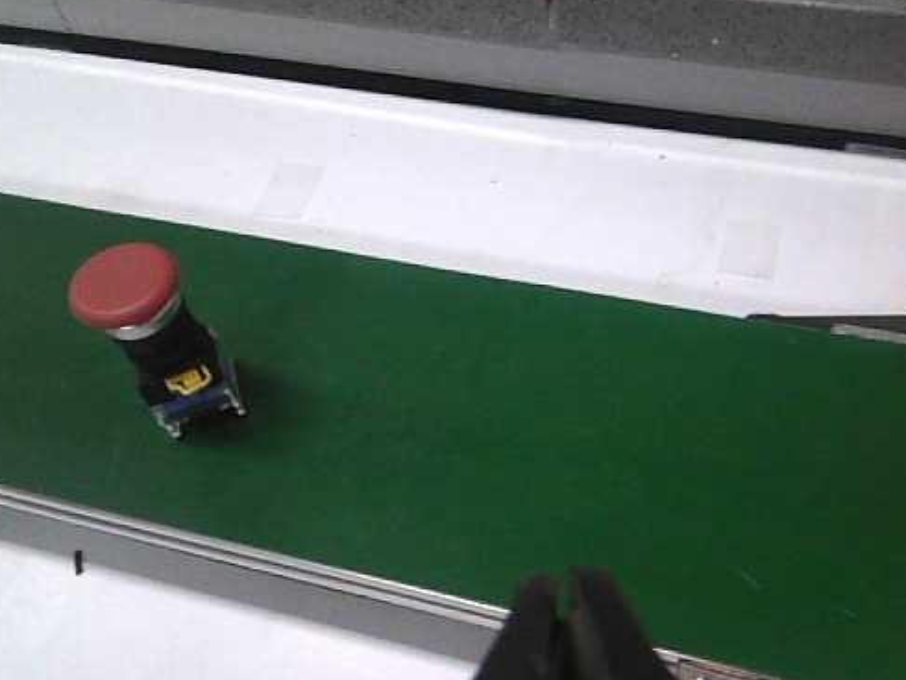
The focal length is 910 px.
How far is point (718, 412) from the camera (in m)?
0.354
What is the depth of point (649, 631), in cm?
30.7
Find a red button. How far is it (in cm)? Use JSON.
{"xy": [126, 283], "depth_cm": 31.5}
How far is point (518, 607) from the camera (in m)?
0.104
